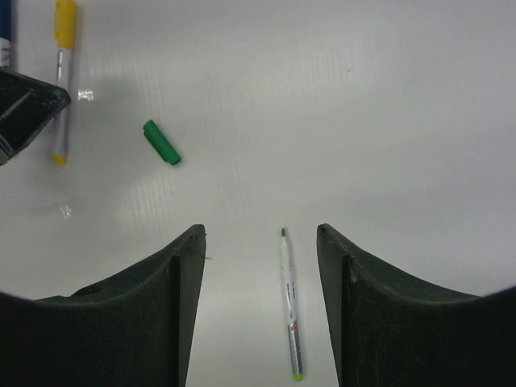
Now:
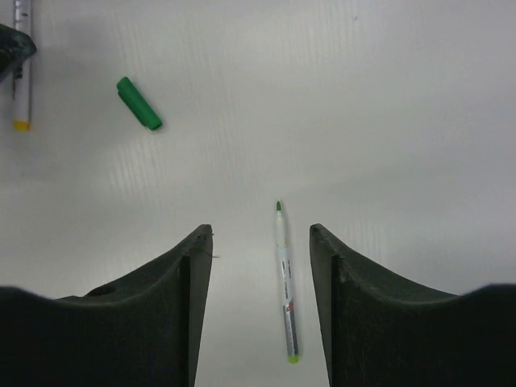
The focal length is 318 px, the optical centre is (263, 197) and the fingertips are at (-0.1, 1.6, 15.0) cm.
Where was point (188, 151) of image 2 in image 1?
[203, 182]
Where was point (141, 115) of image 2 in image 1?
[163, 152]
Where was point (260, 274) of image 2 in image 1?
[265, 295]
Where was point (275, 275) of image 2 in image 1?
[280, 296]
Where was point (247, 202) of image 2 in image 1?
[254, 228]
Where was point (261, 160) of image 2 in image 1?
[268, 190]
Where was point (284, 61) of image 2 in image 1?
[289, 104]
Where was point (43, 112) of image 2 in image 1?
[78, 151]
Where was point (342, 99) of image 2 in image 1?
[341, 136]
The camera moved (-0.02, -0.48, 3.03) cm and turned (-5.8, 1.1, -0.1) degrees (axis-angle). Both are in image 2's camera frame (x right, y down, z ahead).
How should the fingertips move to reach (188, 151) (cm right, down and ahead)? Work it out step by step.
Same point in image 1: (203, 182)
Lens distortion: small
Without the rotation = (203, 182) rotated by (5.8, -1.1, 0.1) degrees = (196, 149)
Parallax in x = 196 - 188 = 8 px, too small to triangulate
Depth ~ 24.6 cm
Right of the camera = (x - centre x) * depth / focal length = (188 - 263) * 24.6 / 318 = -5.8 cm
Down from the camera = (y - centre y) * depth / focal length = (151 - 197) * 24.6 / 318 = -3.6 cm
Offset = (right, down, depth) - fingertips = (-5.8, -3.6, 24.6) - (-0.1, 1.6, 15.0) = (-5.7, -5.2, 9.6) cm
Between the fingers? no
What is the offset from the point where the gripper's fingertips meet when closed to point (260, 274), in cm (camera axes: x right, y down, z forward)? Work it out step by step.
Same point in image 1: (265, 295)
Lens distortion: small
Without the rotation = (265, 295) rotated by (5.8, -1.1, 0.1) degrees = (259, 261)
Parallax in y = 261 - 274 = -13 px
Pixels from centre = 261 - 197 = 64 px
Depth = (focal length * move down - pixels from centre * move ahead) / parallax = (318 * (-0.48) - 64 * 3.03) / (-13) = (-152.64 - 193.92) / (-13) = -346.56 / (-13) = 26.7 cm
Right of the camera = (x - centre x) * depth / focal length = (260 - 263) * 26.7 / 318 = -0.3 cm
Down from the camera = (y - centre y) * depth / focal length = (274 - 197) * 26.7 / 318 = 6.5 cm
Offset = (right, down, depth) - fingertips = (-0.3, 6.5, 26.7) - (-0.1, 1.6, 15.0) = (-0.2, 4.9, 11.7) cm
Between the fingers? no
